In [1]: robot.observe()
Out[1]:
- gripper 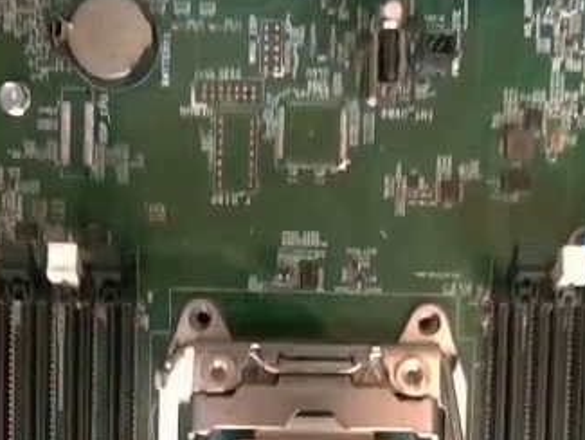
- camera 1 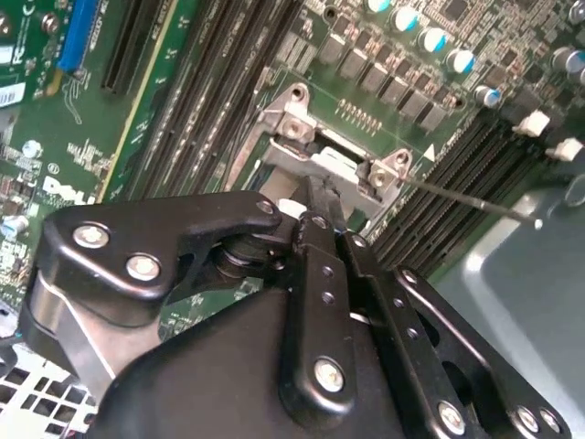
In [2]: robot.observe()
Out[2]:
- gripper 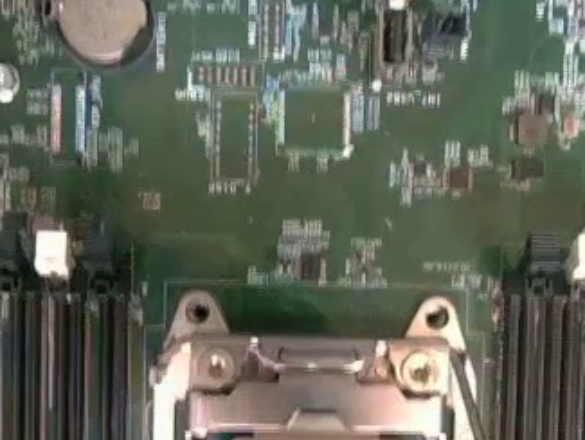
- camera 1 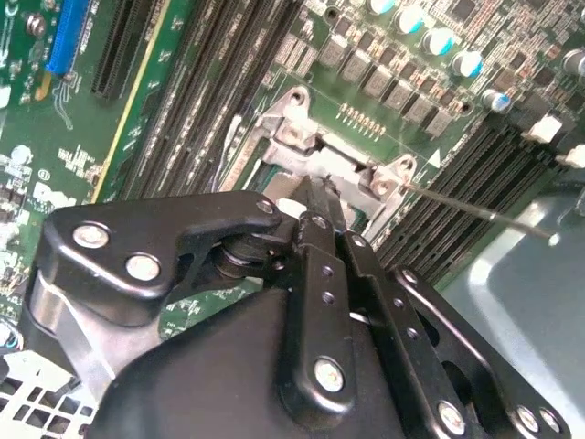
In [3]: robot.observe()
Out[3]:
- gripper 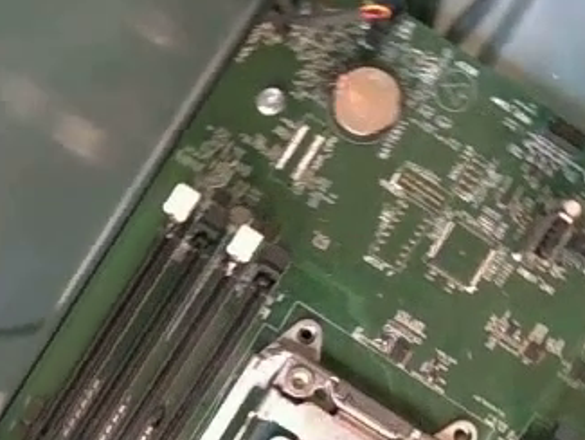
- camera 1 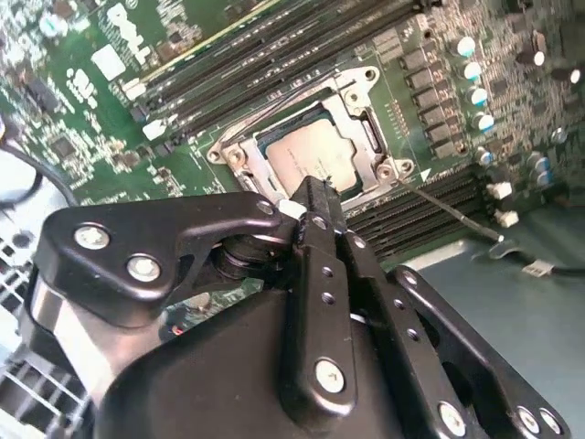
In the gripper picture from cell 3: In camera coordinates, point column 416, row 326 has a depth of 0.22 meters.
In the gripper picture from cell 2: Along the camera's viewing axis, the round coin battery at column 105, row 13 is 0.17 meters out.
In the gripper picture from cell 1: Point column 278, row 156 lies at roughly 0.18 meters from the camera.
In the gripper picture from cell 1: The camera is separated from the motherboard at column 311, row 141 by 0.18 meters.
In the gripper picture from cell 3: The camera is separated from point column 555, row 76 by 0.24 meters.
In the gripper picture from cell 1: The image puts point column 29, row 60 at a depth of 0.18 meters.
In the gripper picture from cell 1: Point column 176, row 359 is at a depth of 0.17 meters.
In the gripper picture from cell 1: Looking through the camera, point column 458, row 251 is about 0.18 meters away.
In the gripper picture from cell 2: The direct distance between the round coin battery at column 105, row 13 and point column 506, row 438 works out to 0.14 meters.
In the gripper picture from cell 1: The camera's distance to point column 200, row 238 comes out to 0.18 meters.
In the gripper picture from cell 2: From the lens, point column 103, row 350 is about 0.16 meters away.
